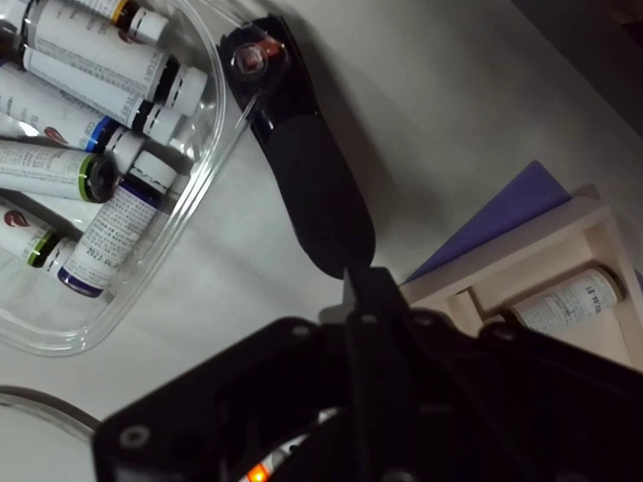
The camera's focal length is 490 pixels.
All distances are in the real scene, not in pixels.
Question: Could you work out the distance between pixel <185, 379> and pixel <479, 314>?
Answer: about 24.8 centimetres

Question: Any idea how far pixel <76, 361> is from pixel <47, 462>?
Answer: about 8.1 centimetres

Question: If I'm looking through this camera, how far away is pixel <358, 269>?
Answer: about 16.6 centimetres

Question: What's the depth to pixel <47, 462>?
Answer: about 31.4 centimetres

Question: depth check: pixel <185, 379> vs pixel <592, 132>, which is farther
Answer: pixel <592, 132>

Question: So how far away from us is pixel <76, 361> in this picture?
Answer: about 29.5 centimetres

Question: I'm checking: pixel <479, 314> further than 20 centimetres from the camera?
Answer: yes

